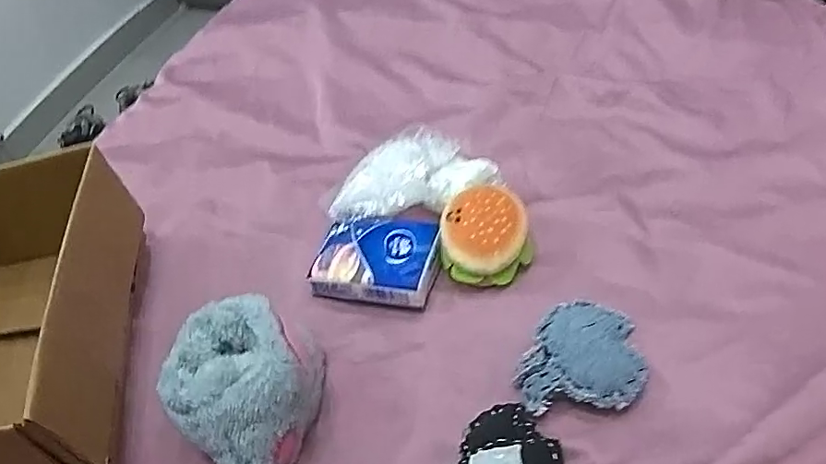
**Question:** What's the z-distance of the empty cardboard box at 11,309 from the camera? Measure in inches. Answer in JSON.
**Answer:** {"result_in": 16.8}

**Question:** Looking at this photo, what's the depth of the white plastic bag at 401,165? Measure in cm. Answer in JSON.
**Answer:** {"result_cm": 42.5}

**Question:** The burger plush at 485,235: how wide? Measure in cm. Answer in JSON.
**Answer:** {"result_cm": 5.0}

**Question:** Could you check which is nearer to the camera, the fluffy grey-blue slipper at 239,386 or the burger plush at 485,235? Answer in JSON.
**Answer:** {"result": "fluffy grey-blue slipper"}

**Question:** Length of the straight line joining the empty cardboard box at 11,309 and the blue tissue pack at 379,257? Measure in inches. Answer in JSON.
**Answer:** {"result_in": 11.4}

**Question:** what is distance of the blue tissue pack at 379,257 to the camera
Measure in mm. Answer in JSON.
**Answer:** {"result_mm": 396}

